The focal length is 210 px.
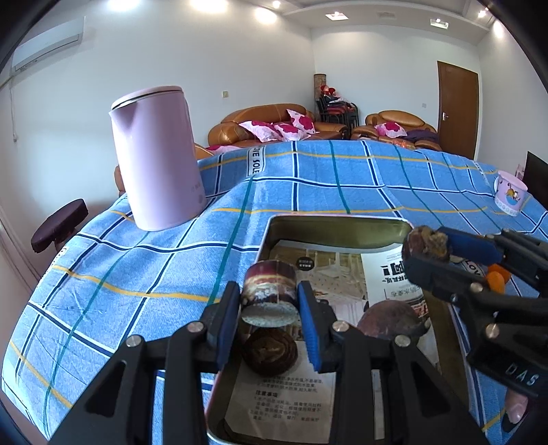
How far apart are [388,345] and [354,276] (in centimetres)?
13.3

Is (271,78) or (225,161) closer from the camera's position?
(225,161)

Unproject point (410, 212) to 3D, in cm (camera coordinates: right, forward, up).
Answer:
(22.3, 27.1, 3.5)

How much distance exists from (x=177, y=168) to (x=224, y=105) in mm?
2576

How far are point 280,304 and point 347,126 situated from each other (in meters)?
3.948

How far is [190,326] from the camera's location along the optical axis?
77 mm

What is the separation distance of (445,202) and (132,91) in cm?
241.5

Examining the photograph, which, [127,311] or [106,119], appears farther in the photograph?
[106,119]

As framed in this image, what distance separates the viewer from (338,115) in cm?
323.9

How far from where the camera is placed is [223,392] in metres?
0.095

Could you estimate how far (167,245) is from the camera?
0.878 ft

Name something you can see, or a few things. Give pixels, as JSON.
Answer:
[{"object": "cup", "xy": [510, 197]}]

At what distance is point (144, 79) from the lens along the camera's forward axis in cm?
140.5

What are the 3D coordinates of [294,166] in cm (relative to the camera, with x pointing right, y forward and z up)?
(4.8, 36.8, 12.4)

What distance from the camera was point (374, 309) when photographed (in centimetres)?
11.7

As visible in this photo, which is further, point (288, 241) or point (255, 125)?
point (255, 125)

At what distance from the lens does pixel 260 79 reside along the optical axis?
252.2 cm

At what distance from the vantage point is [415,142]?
239.3cm
